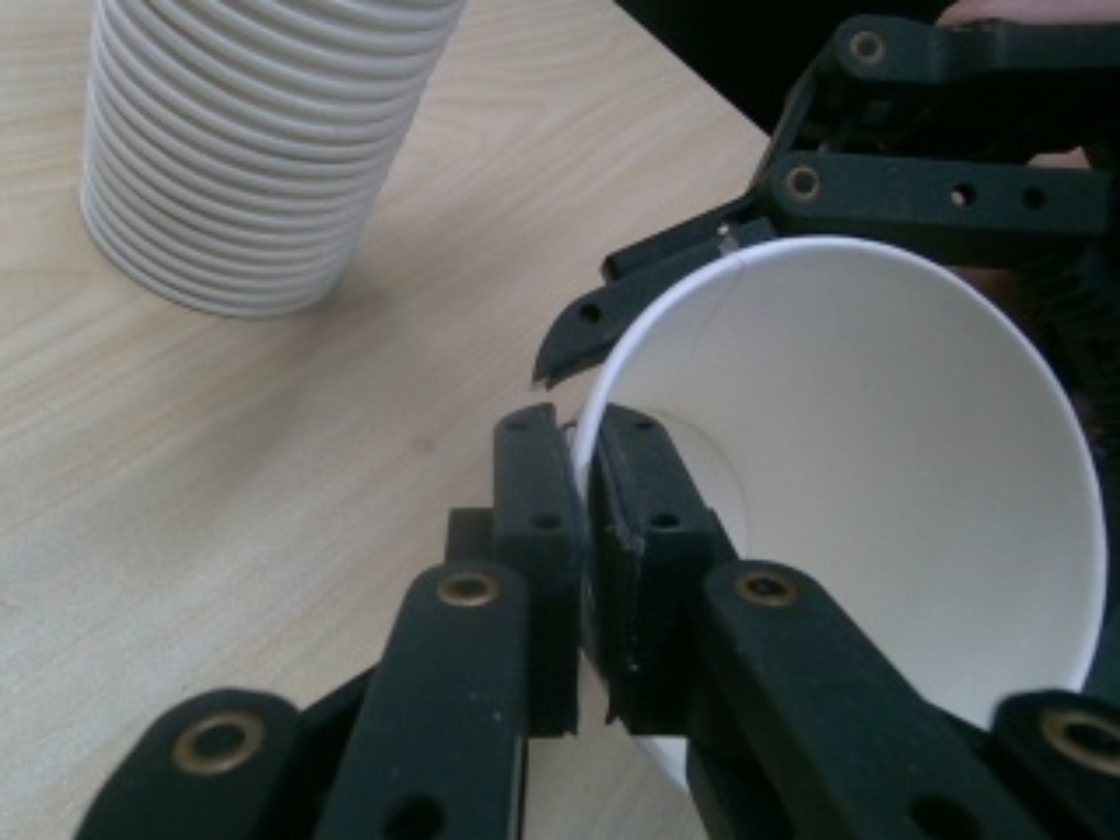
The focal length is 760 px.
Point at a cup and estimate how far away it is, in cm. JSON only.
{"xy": [257, 96], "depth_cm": 15.4}
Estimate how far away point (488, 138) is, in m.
0.321
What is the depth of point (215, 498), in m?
0.170
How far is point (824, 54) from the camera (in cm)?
11.9
